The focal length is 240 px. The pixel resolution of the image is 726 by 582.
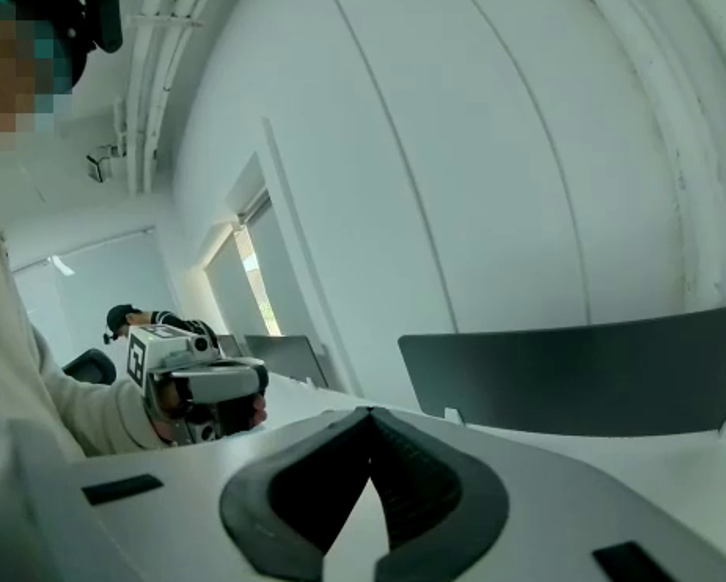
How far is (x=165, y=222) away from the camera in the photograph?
2.09 m

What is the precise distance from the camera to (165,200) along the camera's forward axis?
2069mm

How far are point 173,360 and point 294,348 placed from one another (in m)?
0.74

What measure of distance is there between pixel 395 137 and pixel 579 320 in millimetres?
575

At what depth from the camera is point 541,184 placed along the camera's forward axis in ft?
1.18

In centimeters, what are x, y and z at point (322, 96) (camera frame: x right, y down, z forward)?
(-12.2, -58.3, 59.1)

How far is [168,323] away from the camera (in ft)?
4.48

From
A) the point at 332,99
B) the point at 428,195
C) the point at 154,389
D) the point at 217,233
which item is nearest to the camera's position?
the point at 154,389

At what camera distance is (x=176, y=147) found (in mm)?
1689

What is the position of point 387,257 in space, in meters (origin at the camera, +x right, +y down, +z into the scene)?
(0.066, -0.092, 0.639)

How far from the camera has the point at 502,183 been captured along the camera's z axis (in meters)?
0.40

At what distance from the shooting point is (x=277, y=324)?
4.980 ft

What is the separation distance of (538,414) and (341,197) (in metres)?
0.73

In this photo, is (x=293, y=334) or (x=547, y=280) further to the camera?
(x=293, y=334)

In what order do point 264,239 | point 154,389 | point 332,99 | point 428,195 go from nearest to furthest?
point 154,389
point 428,195
point 332,99
point 264,239

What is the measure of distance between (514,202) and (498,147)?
113mm

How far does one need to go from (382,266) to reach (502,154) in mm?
401

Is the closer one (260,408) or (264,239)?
(260,408)

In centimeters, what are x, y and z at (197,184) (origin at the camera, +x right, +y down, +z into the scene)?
(-123.4, -78.7, 147.3)

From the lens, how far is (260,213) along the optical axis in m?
1.28

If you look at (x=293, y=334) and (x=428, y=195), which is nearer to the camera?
(x=428, y=195)

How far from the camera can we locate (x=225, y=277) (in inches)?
75.85

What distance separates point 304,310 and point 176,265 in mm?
1942
